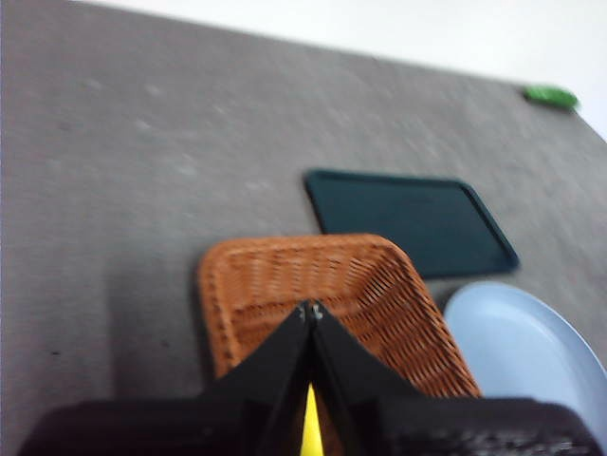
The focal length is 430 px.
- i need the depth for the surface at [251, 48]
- 69.1 cm.
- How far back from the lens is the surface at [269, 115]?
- Around 58.9 cm.
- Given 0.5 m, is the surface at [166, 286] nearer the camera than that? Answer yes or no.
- yes
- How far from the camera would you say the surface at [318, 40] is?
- I'd say 77.5 cm.
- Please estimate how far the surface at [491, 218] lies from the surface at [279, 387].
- Looks like 58.4 cm.
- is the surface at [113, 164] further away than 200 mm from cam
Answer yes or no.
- yes
